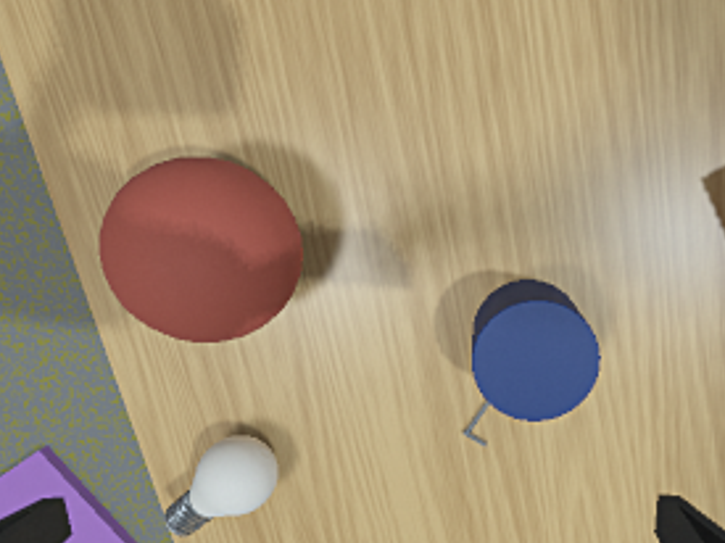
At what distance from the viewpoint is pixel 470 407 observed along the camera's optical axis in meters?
0.245

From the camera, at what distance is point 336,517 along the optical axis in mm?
269

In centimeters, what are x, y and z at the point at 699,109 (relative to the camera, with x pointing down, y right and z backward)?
(-6.3, 13.3, -20.5)

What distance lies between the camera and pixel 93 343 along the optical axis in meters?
0.277

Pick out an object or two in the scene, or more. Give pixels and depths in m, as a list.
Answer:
- bulb (225,483): 0.238 m
- cylinder (533,351): 0.195 m
- ball (201,249): 0.188 m

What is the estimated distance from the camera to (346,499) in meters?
0.266

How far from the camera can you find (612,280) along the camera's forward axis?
0.223 m

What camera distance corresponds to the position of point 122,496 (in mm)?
290

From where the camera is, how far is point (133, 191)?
0.650ft

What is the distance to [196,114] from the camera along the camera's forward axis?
24.7 centimetres
